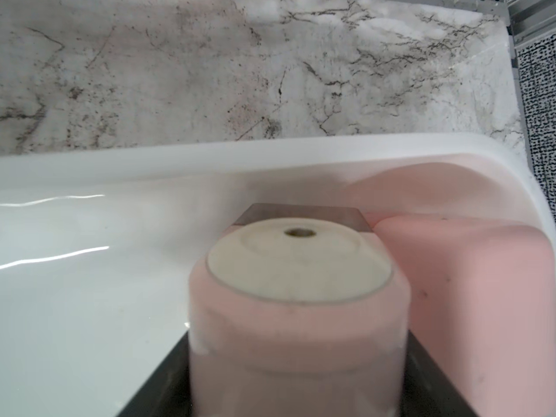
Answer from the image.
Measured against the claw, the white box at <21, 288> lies left.
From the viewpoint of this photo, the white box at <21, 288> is twelve centimetres away.
